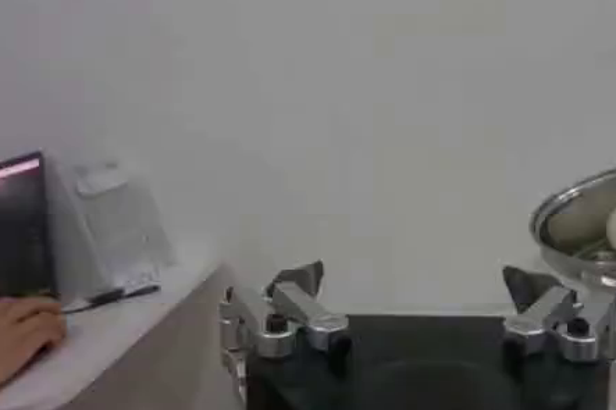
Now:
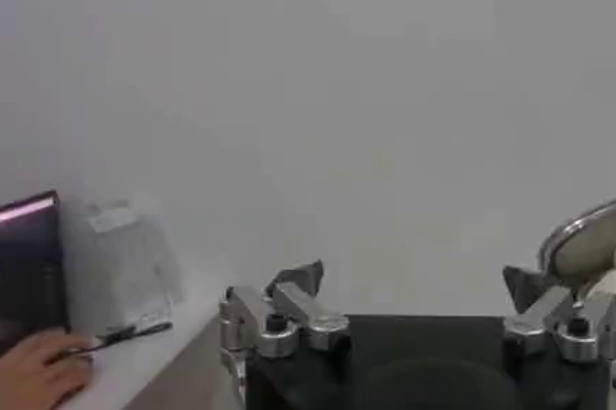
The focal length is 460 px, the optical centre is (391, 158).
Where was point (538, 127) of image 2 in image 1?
[535, 97]
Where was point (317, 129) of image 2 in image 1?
[310, 95]
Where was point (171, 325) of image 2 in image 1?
[159, 288]
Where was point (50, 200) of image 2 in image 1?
[35, 162]
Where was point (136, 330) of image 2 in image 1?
[125, 292]
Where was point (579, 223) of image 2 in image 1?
[573, 191]
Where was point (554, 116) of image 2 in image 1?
[551, 86]
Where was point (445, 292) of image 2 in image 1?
[435, 262]
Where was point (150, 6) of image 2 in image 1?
out of view
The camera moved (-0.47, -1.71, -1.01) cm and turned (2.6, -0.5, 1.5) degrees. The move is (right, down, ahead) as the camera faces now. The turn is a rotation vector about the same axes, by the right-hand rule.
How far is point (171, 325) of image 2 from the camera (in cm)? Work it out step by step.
Match in image 1: (159, 288)
Lens distortion: small
With the camera's turn undone = (159, 288) rotated by (-2.6, 0.5, -1.5) degrees = (165, 316)
Parallax in y = 316 - 325 = -9 px, too small to triangulate
Depth ≈ 67.1 cm
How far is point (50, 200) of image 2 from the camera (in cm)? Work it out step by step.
Match in image 1: (35, 162)
Lens distortion: small
With the camera's turn undone = (35, 162) rotated by (-2.6, 0.5, -1.5) degrees = (41, 192)
Parallax in x = 41 - 50 = -9 px, too small to triangulate
Depth ≈ 77.5 cm
